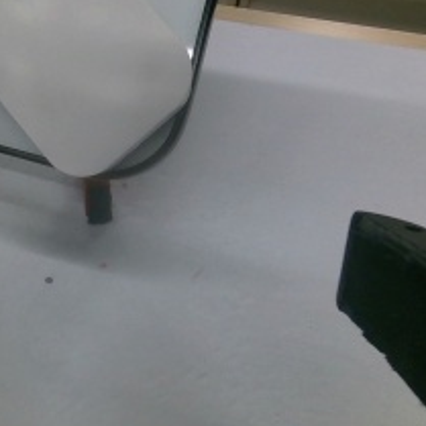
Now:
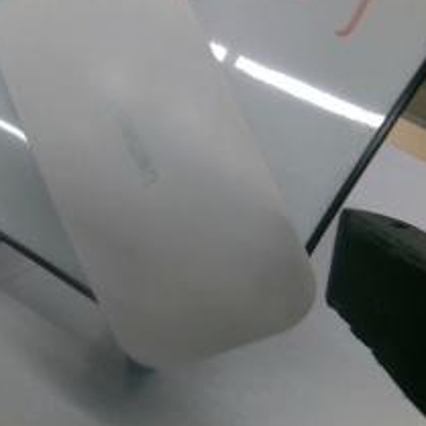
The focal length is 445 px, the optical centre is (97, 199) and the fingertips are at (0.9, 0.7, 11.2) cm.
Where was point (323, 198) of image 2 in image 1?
[195, 10]
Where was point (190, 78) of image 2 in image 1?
out of view
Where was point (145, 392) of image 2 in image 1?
[107, 235]
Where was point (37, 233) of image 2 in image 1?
out of view
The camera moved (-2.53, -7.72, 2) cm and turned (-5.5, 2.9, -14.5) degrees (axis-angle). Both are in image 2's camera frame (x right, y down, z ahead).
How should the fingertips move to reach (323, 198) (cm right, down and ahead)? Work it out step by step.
Same point in image 1: (195, 10)
Lens distortion: small
Without the rotation = (195, 10) rotated by (5.5, -2.9, 14.5) degrees = (226, -10)
Parallax in y = -10 − 198 = -208 px
Pixels from centre = -10 − 199 = -209 px
Depth = (focal length × move down − pixels from centre × move ahead) / parallax = (445 × (-7.72) − (-209) × 2) / (-208) = (-3435.4 − (-418)) / (-208) = -3017.4 / (-208) = 14.5 cm
Right of the camera = (x − centre x) × depth / focal length = (323 − 97) × 14.5 / 445 = 7.4 cm
Down from the camera = (y − centre y) × depth / focal length = (198 − 199) × 14.5 / 445 = 0.0 cm
From the fingertips = (right, down, depth) − fingertips = (7.4, 0.0, 14.5) − (0.9, 0.7, 11.2) = (6.5, -0.7, 3.3) cm
Would the fingertips close on that exact spot? no
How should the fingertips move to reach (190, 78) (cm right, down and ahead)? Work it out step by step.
Same point in image 1: out of view, so can't triangulate
Estimated depth ≈ 13.5 cm
Right of the camera = (x − centre x) × depth / focal length = (190 − 97) × 13.5 / 445 = 2.8 cm
Down from the camera = (y − centre y) × depth / focal length = (78 − 199) × 13.5 / 445 = -3.7 cm
From the fingertips = (right, down, depth) − fingertips = (2.8, -3.7, 13.5) − (0.9, 0.7, 11.2) = (1.9, -4.4, 2.3) cm
Would the fingertips close on that exact spot? no
